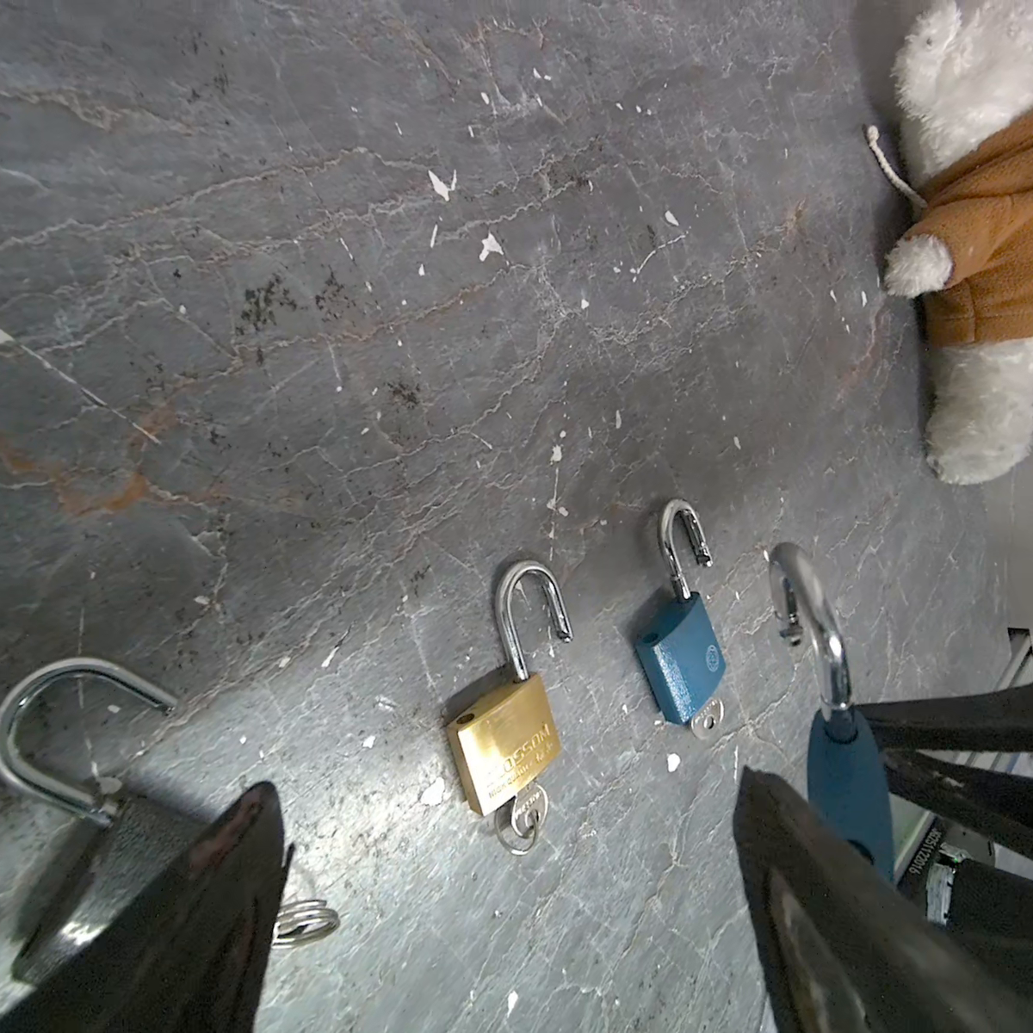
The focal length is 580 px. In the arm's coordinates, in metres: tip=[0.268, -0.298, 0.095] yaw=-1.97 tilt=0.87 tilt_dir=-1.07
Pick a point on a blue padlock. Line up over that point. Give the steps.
Blue padlock: at (683, 658)
Spot straight below the gripper: (334, 734)
Error right in the picture ≈ 0.134 m
Error up in the picture ≈ 0.013 m
Picture right, in the arm's axes = (cos(yaw), sin(yaw)) = (cos(-1.97), sin(-1.97)) = (-0.389, -0.921)
Picture up, in the arm's axes = (-sin(yaw), cos(yaw)) = (0.921, -0.389)
Move = error right * picture right + error up * picture up = 0.134 * (-0.389, -0.921) + 0.013 * (0.921, -0.389) = (-0.040, -0.128) m
Target = tip + move = (0.268, -0.298) + (-0.040, -0.128) = (0.228, -0.426) m
Length of the move = sqrt((-0.040)^2 + (-0.128)^2) = 0.134 m
Lined up before moving (within 0.02 m)? 0.134 >= 0.02, so no
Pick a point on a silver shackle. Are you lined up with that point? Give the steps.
Silver shackle: at (677, 510)
Spot straight below the gripper: (334, 734)
Error right in the picture ≈ 0.144 m
Error up in the picture ≈ 0.070 m
Picture right, in the arm's axes = (cos(yaw), sin(yaw)) = (cos(-1.97), sin(-1.97)) = (-0.389, -0.921)
Picture up, in the arm's axes = (-sin(yaw), cos(yaw)) = (0.921, -0.389)
Move = error right * picture right + error up * picture up = 0.144 * (-0.389, -0.921) + 0.070 * (0.921, -0.389) = (0.008, -0.160) m
Target = tip + move = (0.268, -0.298) + (0.008, -0.160) = (0.276, -0.458) m
Length of the move = sqrt(0.008^2 + (-0.160)^2) = 0.160 m
Lined up (within 0.02 m)? 0.160 >= 0.02, so no
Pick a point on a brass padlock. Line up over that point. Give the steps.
Brass padlock: at (504, 737)
Spot straight below the gripper: (334, 734)
Error right in the picture ≈ 0.051 m
Error up in the picture ≈ -0.006 m
Picture right, in the arm's axes = (cos(yaw), sin(yaw)) = (cos(-1.97), sin(-1.97)) = (-0.389, -0.921)
Picture up, in the arm's axes = (-sin(yaw), cos(yaw)) = (0.921, -0.389)
Move = error right * picture right + error up * picture up = 0.051 * (-0.389, -0.921) + (-0.006) * (0.921, -0.389) = (-0.025, -0.045) m
Target = tip + move = (0.268, -0.298) + (-0.025, -0.045) = (0.243, -0.343) m
Length of the move = sqrt((-0.025)^2 + (-0.045)^2) = 0.051 m
Lined up before moving (within 0.02 m)? 0.051 >= 0.02, so no
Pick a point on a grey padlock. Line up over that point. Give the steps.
Grey padlock: at (143, 833)
Spot straight below the gripper: (334, 734)
Error right in the picture ≈ -0.044 m
Error up in the picture ≈ -0.012 m
Picture right, in the arm's axes = (cos(yaw), sin(yaw)) = (cos(-1.97), sin(-1.97)) = (-0.389, -0.921)
Picture up, in the arm's axes = (-sin(yaw), cos(yaw)) = (0.921, -0.389)
Move = error right * picture right + error up * picture up = -0.044 * (-0.389, -0.921) + (-0.012) * (0.921, -0.389) = (0.006, 0.045) m
Target = tip + move = (0.268, -0.298) + (0.006, 0.045) = (0.274, -0.253) m
Length of the move = sqrt(0.006^2 + 0.045^2) = 0.045 m
Lined up before moving (within 0.02 m)? 0.045 >= 0.02, so no
